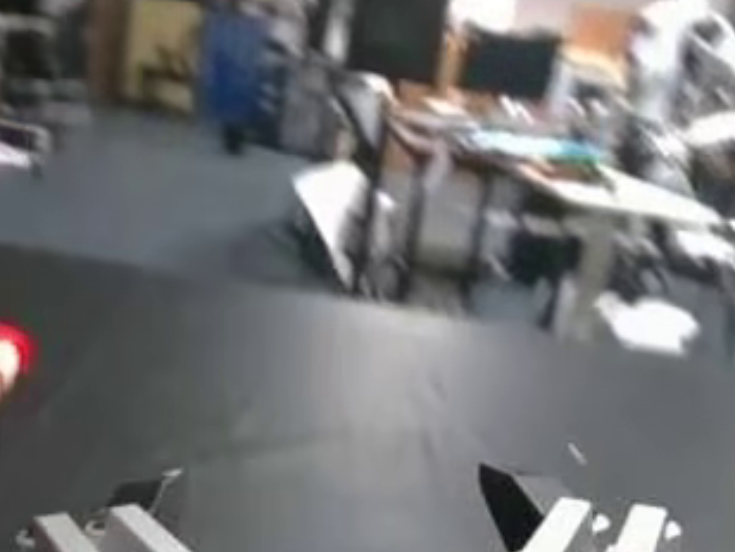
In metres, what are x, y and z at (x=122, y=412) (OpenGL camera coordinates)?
(-0.149, -0.083, -0.461)

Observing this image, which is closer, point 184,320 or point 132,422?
point 132,422

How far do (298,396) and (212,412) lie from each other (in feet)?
0.24

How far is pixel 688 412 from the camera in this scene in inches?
26.87

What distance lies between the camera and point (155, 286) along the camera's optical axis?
690 millimetres

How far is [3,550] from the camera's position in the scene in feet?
1.05

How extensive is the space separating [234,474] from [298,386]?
13.8 cm

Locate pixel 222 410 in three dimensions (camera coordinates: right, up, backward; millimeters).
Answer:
(-94, -86, -495)

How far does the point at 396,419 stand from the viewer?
0.54 meters

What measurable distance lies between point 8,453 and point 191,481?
0.10 m

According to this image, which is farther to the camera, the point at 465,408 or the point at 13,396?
the point at 465,408

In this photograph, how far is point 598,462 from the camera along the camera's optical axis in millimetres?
547

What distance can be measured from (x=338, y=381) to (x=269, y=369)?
52 mm

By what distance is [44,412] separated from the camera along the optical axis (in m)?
0.44

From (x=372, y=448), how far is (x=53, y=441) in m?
0.19

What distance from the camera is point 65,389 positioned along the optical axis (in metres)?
0.47

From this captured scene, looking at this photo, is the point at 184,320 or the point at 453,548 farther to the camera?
the point at 184,320

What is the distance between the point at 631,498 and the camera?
50.6cm

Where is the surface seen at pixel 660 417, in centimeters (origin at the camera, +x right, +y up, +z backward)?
(23.9, -11.7, -66.2)

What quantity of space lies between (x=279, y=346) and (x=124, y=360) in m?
0.13

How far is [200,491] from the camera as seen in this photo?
1.311ft
